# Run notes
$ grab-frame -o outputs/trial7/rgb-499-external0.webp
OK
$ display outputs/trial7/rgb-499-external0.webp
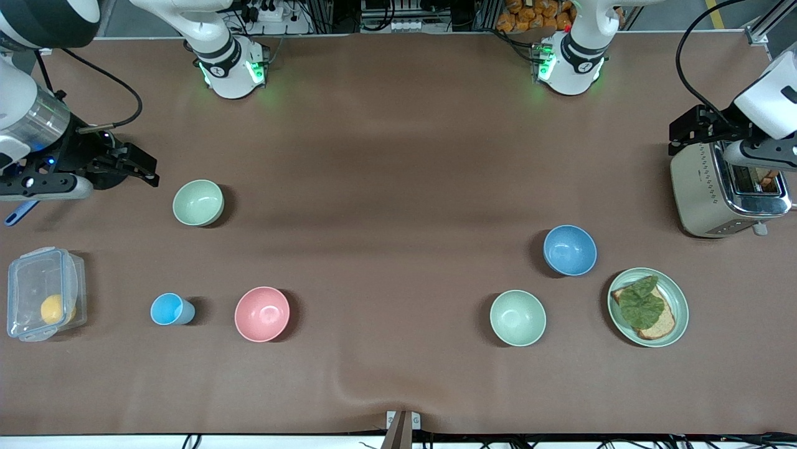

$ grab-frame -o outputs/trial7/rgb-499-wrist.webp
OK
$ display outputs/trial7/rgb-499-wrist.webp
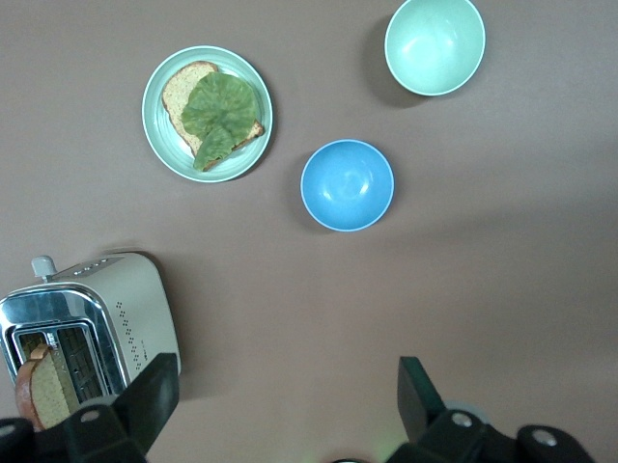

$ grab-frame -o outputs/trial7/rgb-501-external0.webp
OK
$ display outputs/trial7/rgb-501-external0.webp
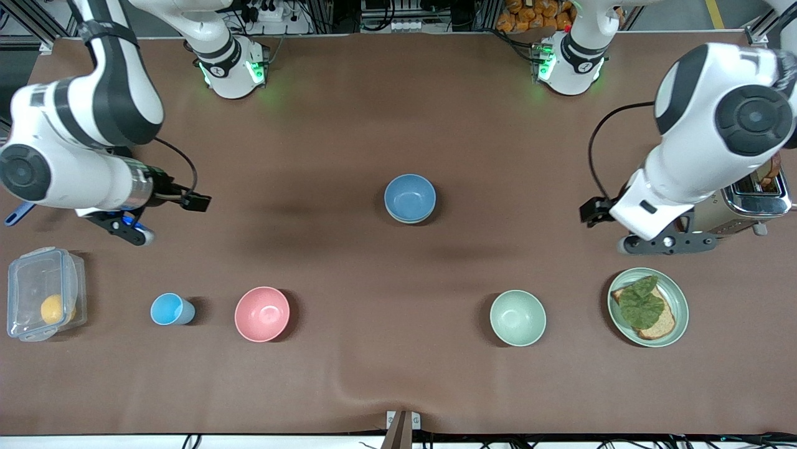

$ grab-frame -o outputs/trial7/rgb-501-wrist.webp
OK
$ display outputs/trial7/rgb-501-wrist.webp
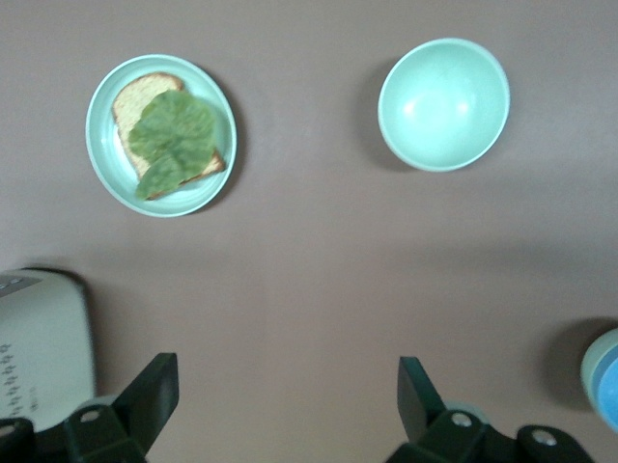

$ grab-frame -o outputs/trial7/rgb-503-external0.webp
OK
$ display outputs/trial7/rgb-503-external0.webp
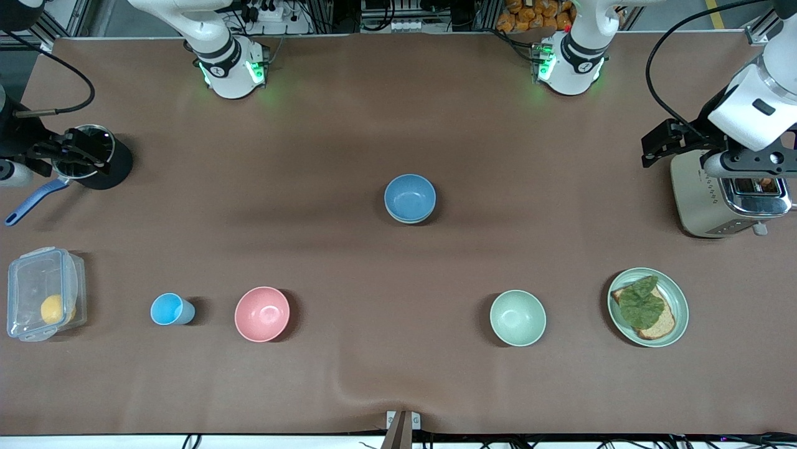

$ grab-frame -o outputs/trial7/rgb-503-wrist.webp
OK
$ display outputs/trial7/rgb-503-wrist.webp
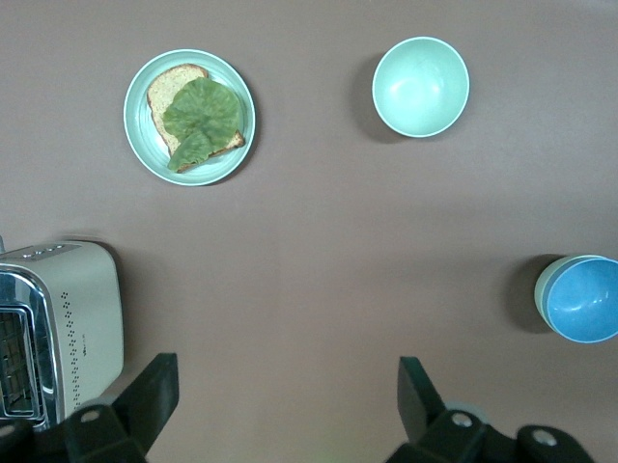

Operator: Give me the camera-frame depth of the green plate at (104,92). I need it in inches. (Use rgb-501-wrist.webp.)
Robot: 18.5 inches
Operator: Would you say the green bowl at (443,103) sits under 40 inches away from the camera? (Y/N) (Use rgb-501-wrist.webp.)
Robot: Y
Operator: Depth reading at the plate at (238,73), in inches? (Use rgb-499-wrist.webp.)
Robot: 22.0 inches
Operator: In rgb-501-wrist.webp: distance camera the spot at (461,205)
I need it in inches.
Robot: 18.4 inches
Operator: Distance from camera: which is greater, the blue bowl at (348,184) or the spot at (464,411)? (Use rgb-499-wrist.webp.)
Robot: The blue bowl at (348,184)
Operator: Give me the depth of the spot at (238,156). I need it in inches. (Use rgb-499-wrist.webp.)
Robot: 23.2 inches
